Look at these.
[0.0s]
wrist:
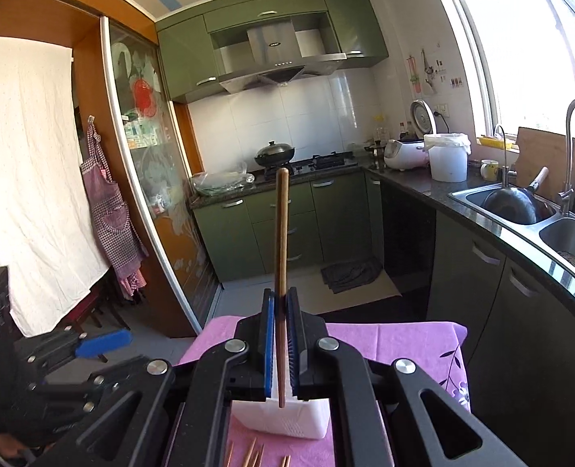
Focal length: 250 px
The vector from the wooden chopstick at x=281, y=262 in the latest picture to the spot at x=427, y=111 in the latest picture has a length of 1.5 m.
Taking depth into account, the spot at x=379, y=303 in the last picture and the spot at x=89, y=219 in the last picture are 1.8 m apart.
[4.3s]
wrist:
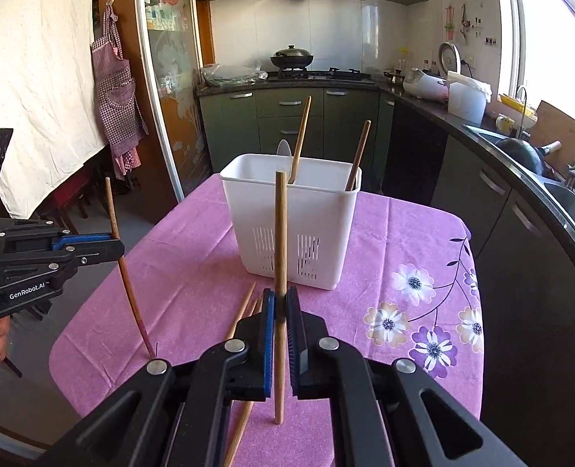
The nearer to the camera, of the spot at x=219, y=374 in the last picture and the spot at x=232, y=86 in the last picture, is the spot at x=219, y=374 in the last picture.
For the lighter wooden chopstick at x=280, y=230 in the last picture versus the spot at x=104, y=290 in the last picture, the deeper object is the spot at x=104, y=290 in the last picture.
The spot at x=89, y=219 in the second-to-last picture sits 1.0 m from the camera.
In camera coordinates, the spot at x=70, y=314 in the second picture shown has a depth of 1.0 m.
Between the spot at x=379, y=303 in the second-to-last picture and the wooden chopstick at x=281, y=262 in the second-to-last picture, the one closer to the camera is the wooden chopstick at x=281, y=262 in the second-to-last picture.
